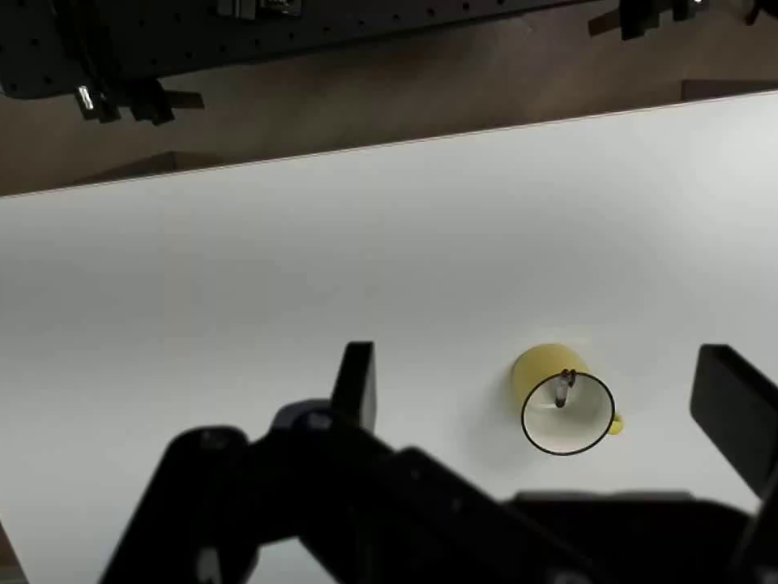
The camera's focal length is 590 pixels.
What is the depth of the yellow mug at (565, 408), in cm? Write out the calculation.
Actual size ≈ 11.8 cm
Edge pixels: (534, 346), (585, 449)
Apparent size = √((585 - 534)² + (449 - 346)²) = 115 px
Depth = focal length · actual size / apparent size = 590 · 11.8 / 115 = 60.5 cm
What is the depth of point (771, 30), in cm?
128.3
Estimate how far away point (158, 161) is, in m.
1.163
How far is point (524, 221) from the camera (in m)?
0.605
